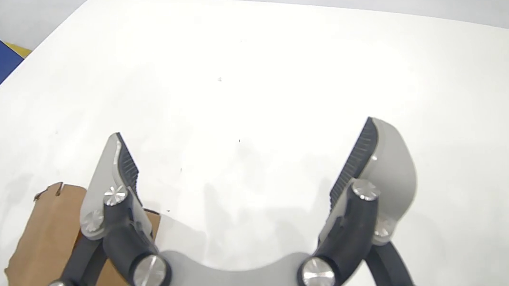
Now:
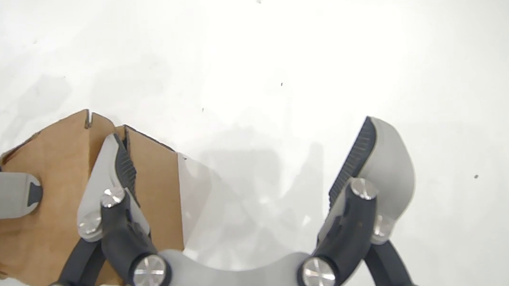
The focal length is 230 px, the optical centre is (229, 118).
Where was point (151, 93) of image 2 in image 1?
[142, 161]
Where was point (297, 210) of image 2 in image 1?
[258, 244]
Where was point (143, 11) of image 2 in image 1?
[135, 99]
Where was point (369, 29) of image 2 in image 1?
[303, 89]
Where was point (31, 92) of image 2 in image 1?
[52, 172]
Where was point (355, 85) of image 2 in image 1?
[295, 134]
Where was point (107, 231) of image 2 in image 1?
on the gripper
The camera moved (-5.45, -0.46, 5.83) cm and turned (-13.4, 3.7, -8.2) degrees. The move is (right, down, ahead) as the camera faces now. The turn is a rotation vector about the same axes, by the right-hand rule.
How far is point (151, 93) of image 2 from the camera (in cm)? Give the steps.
Same point in image 1: (142, 161)
Lens distortion: small
Corrected for the turn = (142, 161) rotated by (13.4, -3.7, 8.2) degrees = (124, 93)
Disparity in x = 124 - 151 = -27 px
Pixels from centre = 124 - 229 = -105 px
Depth = (focal length * move right - pixels from centre * move ahead) / disparity = (230 * (-5.45) - (-105) * 5.83) / (-27) = (-1253.5 - (-612.15)) / (-27) = -641.35 / (-27) = 23.8 cm
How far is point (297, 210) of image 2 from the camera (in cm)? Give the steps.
Same point in image 1: (258, 244)
Lens distortion: small
Corrected for the turn = (258, 244) rotated by (13.4, -3.7, 8.2) degrees = (228, 182)
Disparity in x = 228 - 297 = -69 px
Pixels from centre = 228 - 229 = -1 px
Depth = (focal length * move right - pixels from centre * move ahead) / disparity = (230 * (-5.45) - (-1) * 5.83) / (-69) = (-1253.5 - (-5.83)) / (-69) = -1247.67 / (-69) = 18.1 cm
